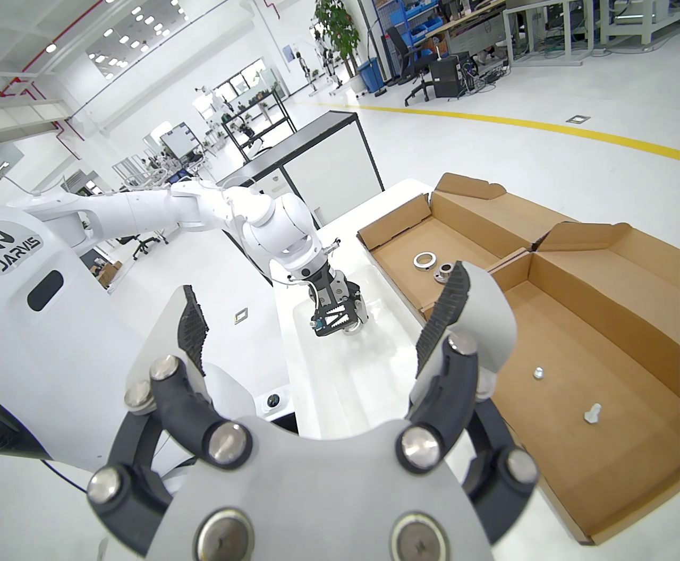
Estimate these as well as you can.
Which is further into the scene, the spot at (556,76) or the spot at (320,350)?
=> the spot at (556,76)
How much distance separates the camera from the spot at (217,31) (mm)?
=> 4630 mm
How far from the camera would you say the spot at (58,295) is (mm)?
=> 324 mm
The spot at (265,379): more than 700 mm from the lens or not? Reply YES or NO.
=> YES
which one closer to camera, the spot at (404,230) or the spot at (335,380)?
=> the spot at (335,380)
